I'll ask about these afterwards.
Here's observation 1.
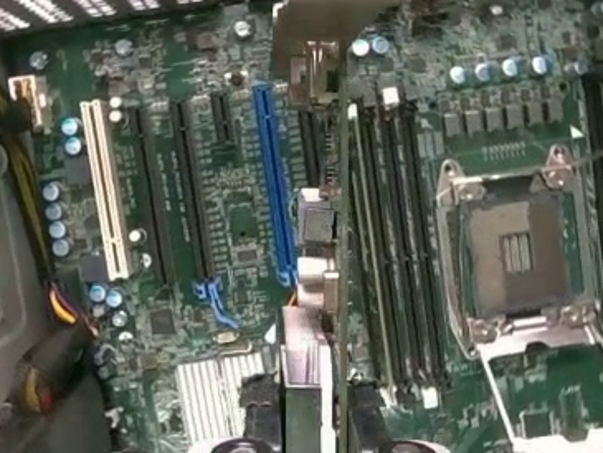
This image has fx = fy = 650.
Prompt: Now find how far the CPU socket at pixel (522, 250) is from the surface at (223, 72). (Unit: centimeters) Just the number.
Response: 17.4

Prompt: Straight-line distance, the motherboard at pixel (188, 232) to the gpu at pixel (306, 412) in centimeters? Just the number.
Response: 19.0

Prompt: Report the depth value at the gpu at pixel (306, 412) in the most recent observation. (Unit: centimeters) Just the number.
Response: 13.8

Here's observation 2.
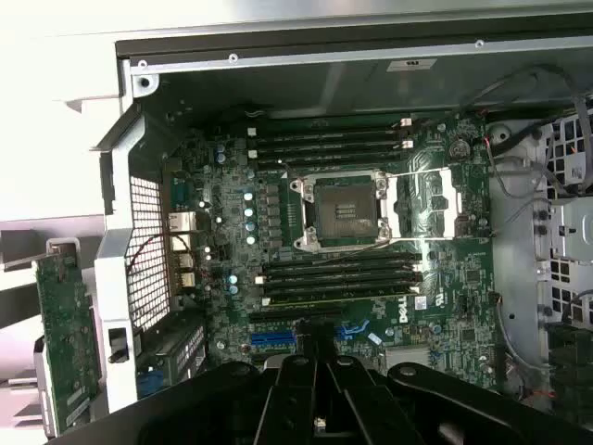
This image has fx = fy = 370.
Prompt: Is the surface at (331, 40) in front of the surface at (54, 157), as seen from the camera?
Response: yes

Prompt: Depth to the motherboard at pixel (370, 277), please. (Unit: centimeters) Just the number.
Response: 35.0

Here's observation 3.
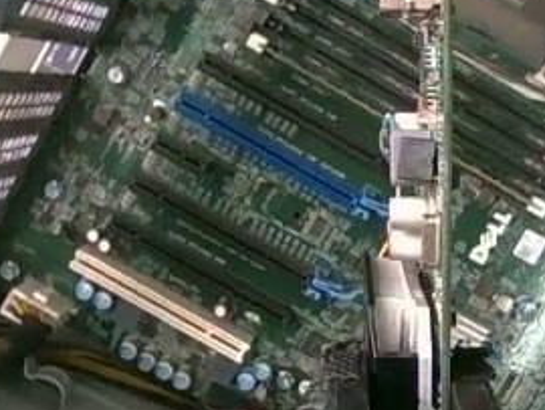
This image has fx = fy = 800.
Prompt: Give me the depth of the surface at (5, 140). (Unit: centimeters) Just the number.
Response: 31.4

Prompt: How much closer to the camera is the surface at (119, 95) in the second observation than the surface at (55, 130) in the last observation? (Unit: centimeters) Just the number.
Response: 16.2

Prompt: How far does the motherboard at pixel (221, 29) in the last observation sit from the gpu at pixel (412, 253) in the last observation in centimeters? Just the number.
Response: 21.7

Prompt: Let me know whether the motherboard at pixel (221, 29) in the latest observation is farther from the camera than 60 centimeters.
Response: no

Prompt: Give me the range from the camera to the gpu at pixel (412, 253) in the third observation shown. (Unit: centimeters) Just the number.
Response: 15.4

